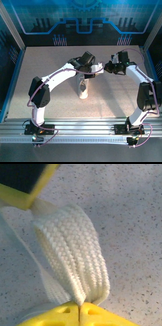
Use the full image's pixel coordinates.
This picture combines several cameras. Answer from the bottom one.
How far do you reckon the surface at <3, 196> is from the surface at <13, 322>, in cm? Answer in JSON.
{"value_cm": 23.4}
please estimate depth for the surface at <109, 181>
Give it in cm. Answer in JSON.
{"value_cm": 25.7}
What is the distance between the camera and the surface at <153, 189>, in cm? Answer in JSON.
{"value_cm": 23.9}
